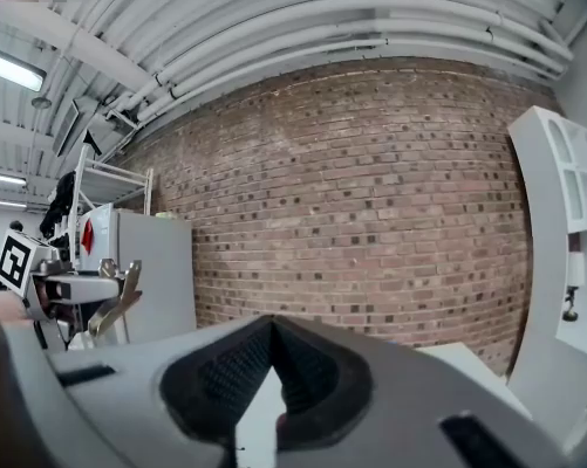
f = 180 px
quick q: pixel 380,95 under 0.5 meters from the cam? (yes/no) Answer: no
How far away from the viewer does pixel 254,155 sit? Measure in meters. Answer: ~1.016 meters
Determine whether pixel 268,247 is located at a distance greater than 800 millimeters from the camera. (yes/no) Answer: yes
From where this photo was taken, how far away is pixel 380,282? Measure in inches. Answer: ~32.8 inches
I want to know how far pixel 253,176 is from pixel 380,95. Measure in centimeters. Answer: ~91.6 centimeters
